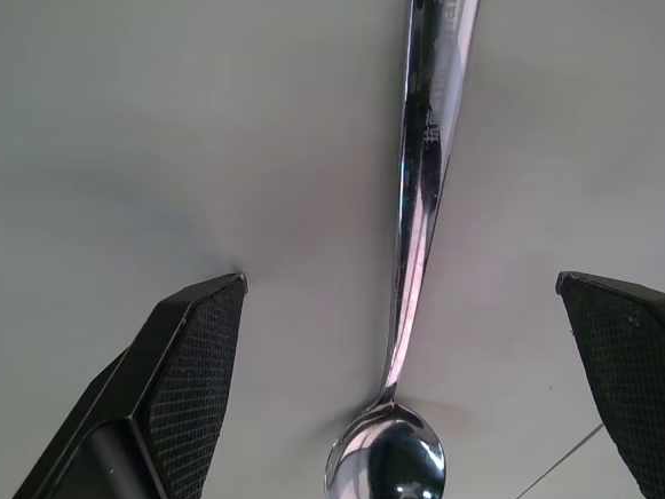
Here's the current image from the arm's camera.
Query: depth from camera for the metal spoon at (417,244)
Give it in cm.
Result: 10.3 centimetres
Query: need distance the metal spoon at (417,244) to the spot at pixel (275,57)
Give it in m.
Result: 0.050 metres
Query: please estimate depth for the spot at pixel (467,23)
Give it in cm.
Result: 8.1 centimetres
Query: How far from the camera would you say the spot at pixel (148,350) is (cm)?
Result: 6.4 centimetres
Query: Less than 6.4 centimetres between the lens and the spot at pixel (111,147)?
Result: no
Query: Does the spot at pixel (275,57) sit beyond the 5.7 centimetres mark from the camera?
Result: yes
